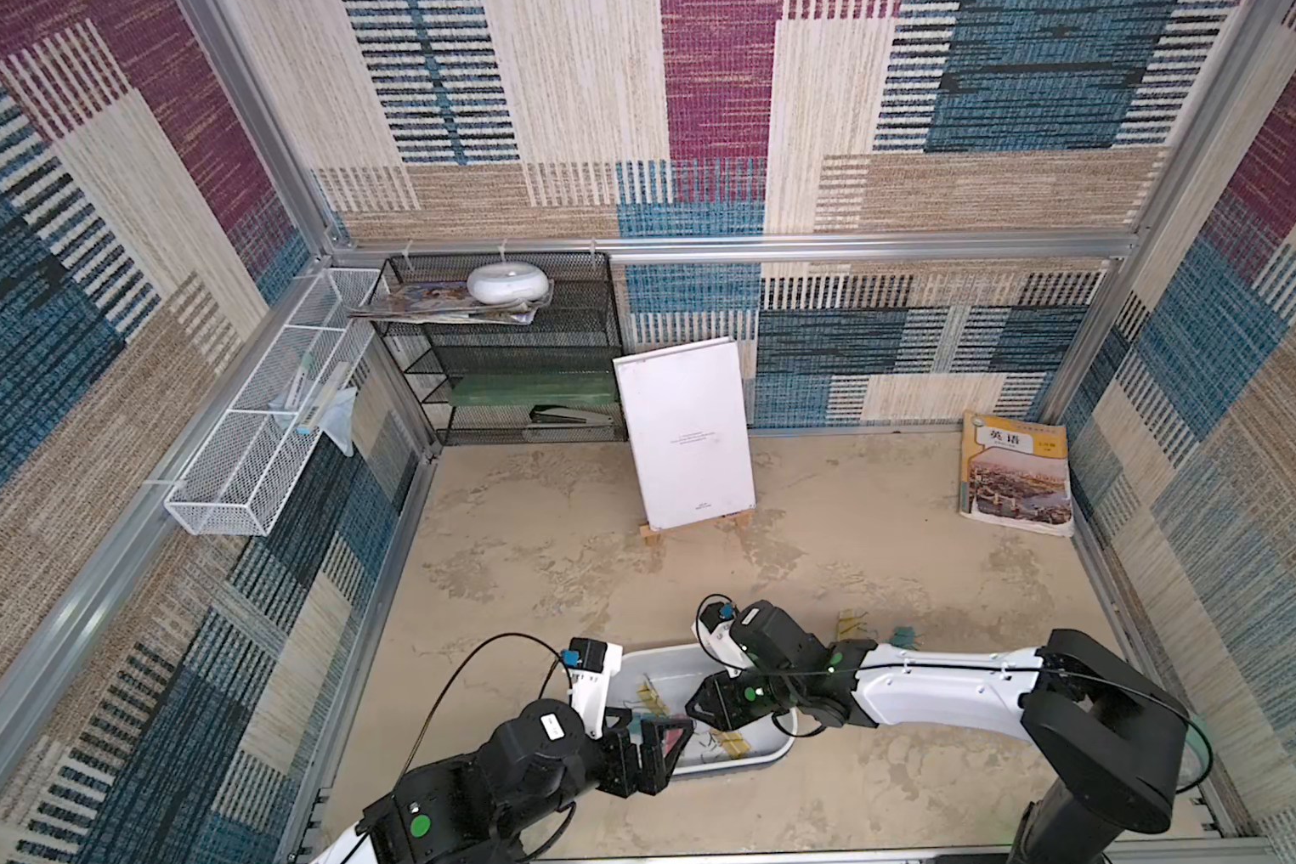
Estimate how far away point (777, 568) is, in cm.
103.9
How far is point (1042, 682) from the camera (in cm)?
49.5
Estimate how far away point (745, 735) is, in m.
0.855
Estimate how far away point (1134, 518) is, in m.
1.019
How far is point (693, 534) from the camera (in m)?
1.079
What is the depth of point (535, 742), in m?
0.510
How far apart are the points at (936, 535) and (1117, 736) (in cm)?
63.7
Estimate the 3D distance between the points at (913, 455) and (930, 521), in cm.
15.6
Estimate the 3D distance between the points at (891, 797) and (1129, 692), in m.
0.421
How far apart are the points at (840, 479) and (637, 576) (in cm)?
40.3
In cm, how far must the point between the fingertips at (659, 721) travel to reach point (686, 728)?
5.4
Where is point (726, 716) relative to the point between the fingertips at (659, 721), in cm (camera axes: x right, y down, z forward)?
7.4, 0.4, 2.7
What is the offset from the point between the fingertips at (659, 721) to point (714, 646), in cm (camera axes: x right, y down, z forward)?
6.0, -6.4, 8.3
